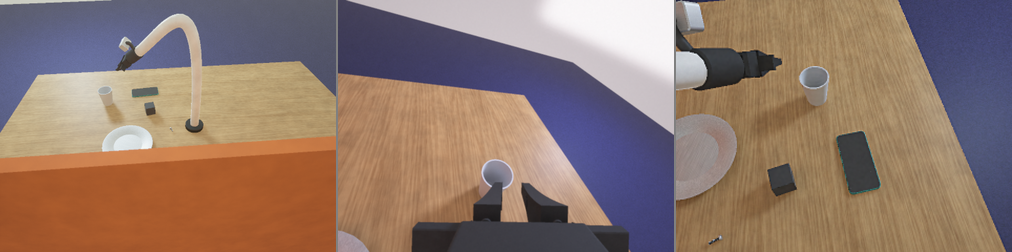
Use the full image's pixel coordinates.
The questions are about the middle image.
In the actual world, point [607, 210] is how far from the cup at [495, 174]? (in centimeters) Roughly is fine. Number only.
134

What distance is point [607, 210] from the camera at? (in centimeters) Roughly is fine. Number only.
126

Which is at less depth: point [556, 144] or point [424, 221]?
point [424, 221]

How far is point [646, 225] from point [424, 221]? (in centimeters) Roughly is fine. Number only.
176

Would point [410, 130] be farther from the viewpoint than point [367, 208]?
yes

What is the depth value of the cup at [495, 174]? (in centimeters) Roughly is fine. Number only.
41

